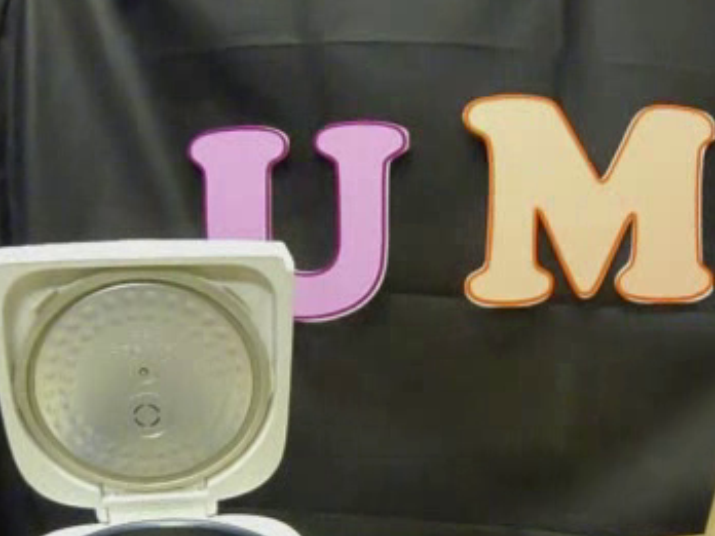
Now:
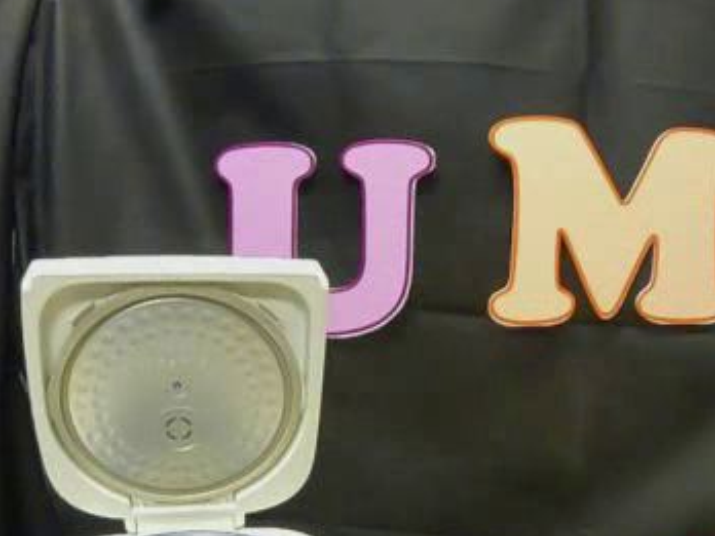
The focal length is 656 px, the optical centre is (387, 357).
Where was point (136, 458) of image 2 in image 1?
[105, 446]
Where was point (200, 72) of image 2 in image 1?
[172, 58]
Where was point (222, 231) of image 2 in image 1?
[197, 215]
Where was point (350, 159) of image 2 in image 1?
[323, 141]
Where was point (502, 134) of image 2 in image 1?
[476, 114]
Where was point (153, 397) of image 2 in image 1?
[120, 383]
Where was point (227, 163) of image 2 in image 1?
[200, 148]
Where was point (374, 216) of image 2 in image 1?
[349, 198]
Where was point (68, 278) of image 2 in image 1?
[31, 265]
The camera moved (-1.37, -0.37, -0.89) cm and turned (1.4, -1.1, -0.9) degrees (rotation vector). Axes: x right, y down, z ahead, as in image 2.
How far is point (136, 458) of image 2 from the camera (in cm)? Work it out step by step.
In image 1: (105, 446)
Lens distortion: too large to triangulate
Depth ~ 49.8 cm
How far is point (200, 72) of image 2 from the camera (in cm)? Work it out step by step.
In image 1: (172, 58)
Lens distortion: too large to triangulate
Depth ~ 81.5 cm
